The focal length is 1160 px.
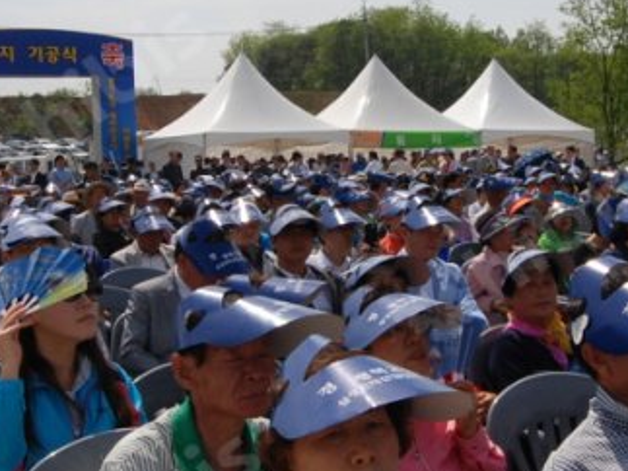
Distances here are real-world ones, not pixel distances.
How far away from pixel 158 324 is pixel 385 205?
5378 mm

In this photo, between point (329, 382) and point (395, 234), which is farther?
point (395, 234)

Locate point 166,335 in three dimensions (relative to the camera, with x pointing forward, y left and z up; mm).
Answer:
(6553, 803, -542)

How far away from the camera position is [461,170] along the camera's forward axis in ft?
61.1

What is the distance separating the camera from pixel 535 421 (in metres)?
4.23

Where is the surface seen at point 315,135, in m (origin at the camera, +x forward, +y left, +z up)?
(29.50, -0.07, 2.55)

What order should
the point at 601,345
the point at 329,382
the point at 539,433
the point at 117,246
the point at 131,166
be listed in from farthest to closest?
the point at 131,166 → the point at 117,246 → the point at 539,433 → the point at 601,345 → the point at 329,382

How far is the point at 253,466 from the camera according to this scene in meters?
3.04

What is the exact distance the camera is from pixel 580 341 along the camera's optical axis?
3107 mm

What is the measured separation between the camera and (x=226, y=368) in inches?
119

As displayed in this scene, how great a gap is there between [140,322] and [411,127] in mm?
23970

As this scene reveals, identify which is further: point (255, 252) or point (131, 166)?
point (131, 166)

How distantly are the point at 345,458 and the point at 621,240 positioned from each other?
6.44 m

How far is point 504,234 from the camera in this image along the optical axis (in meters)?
7.99

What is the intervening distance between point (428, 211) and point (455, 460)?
3.81 m

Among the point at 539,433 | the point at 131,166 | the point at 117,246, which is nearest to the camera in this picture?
the point at 539,433

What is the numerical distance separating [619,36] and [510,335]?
3060 centimetres

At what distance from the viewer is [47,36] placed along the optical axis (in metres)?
31.5

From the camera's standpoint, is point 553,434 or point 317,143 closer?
point 553,434

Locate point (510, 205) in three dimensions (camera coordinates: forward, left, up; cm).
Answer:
(912, -156, 24)

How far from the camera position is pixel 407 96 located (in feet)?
104

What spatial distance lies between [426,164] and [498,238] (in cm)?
1820

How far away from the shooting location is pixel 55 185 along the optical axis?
18.2 meters
